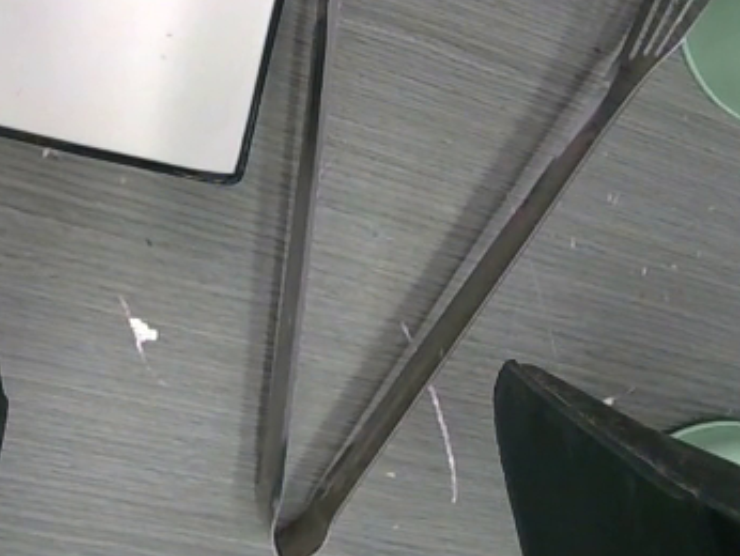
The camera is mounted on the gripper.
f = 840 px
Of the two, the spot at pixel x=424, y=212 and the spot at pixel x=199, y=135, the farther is the spot at pixel x=424, y=212.
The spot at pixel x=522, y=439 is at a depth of 13.7 cm.
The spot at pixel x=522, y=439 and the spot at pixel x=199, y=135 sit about 15.8 cm from each other.
